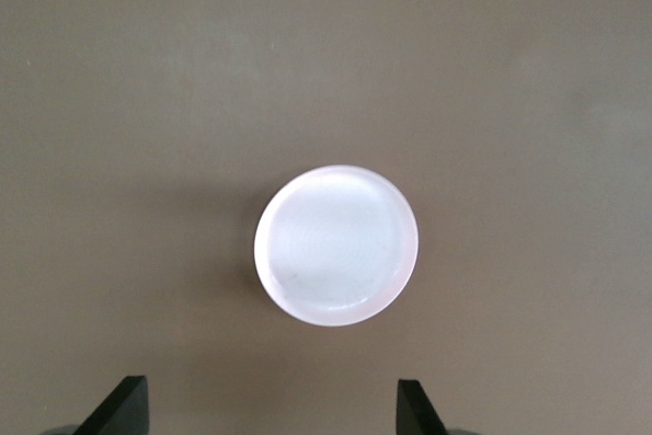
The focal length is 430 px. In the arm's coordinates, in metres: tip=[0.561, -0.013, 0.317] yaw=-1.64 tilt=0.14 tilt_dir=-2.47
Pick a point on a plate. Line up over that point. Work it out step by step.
Plate: pixel (336, 236)
Going straight down, the gripper lands at: (264, 230)
Gap right in the image ≈ 0.082 m
Gap up in the image ≈ -0.013 m
Image right, in the arm's axes = (cos(yaw), sin(yaw)) = (cos(-1.64), sin(-1.64)) = (-0.069, -0.998)
Image up, in the arm's axes = (-sin(yaw), cos(yaw)) = (0.998, -0.069)
Move = gap right × image right + gap up × image up = 0.082 × (-0.069, -0.998) + (-0.013) × (0.998, -0.069) = (-0.019, -0.081) m
Target = tip + move = (0.561, -0.013) + (-0.019, -0.081) = (0.542, -0.094) m
Distance to move = √((-0.019)² + (-0.081)²) = 0.083 m
Lined up already (within 0.02 m)? 0.083 ≥ 0.02, so no
